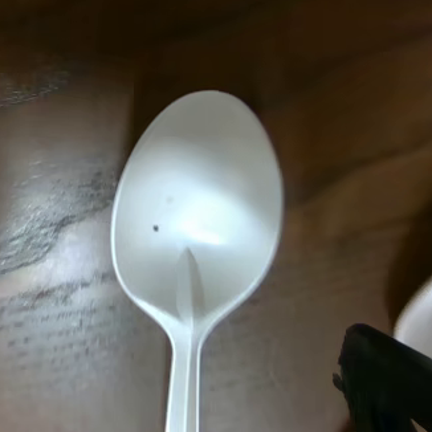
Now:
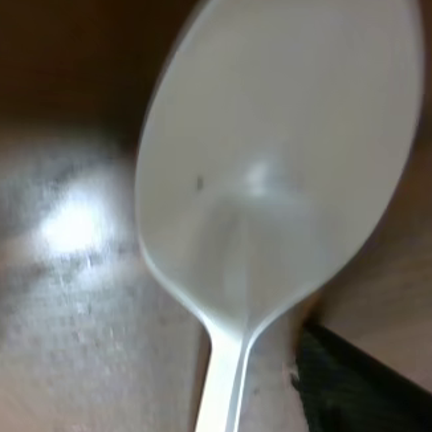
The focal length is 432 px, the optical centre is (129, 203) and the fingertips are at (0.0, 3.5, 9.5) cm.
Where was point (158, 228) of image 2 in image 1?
[128, 258]
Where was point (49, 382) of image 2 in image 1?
[49, 385]
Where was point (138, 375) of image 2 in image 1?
[119, 376]
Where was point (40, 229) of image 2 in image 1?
[42, 264]
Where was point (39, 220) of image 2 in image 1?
[42, 256]
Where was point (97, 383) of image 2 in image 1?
[87, 385]
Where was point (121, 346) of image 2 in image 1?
[105, 353]
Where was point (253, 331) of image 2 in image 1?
[201, 333]
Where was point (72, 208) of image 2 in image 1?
[67, 246]
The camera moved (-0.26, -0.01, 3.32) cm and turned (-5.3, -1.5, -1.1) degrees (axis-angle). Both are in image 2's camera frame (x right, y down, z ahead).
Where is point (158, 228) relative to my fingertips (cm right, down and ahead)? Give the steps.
Same point in image 1: (128, 258)
Lens distortion: small
Corrected for the turn = (128, 258) rotated by (5.3, 1.5, 1.1) degrees = (139, 218)
Parallax in x = 139 - 158 = -19 px
Pixels from centre = 139 - 129 = 10 px
Depth = (focal length * move right - pixels from centre * move ahead) / parallax = (432 * (-0.26) - 10 * 3.32) / (-19) = (-112.32 - 33.2) / (-19) = -145.52 / (-19) = 7.7 cm
Right of the camera = (x - centre x) * depth / focal length = (158 - 129) * 7.7 / 432 = 0.5 cm
Down from the camera = (y - centre y) * depth / focal length = (228 - 203) * 7.7 / 432 = 0.4 cm
Offset = (right, down, depth) - fingertips = (0.5, 0.4, 7.7) - (0.0, 3.5, 9.5) = (0.5, -3.1, -1.8) cm
Is that point where the fingertips would close? no
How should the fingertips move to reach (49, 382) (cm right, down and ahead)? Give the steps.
Same point in image 1: (49, 385)
Lens distortion: small
Corrected for the turn = (49, 385) rotated by (5.3, 1.5, 1.1) degrees = (60, 338)
Parallax in y = 338 - 382 = -44 px
Pixels from centre = 338 - 203 = 135 px
Depth = (focal length * move down - pixels from centre * move ahead) / parallax = (432 * (-0.01) - 135 * 3.32) / (-44) = (-4.32 - 448.2) / (-44) = -452.52 / (-44) = 10.3 cm
Right of the camera = (x - centre x) * depth / focal length = (49 - 129) * 10.3 / 432 = -1.9 cm
Down from the camera = (y - centre y) * depth / focal length = (382 - 203) * 10.3 / 432 = 4.3 cm
Offset = (right, down, depth) - fingertips = (-1.9, 4.3, 10.3) - (0.0, 3.5, 9.5) = (-1.9, 0.8, 0.8) cm
Is that point where the fingertips would close? maybe
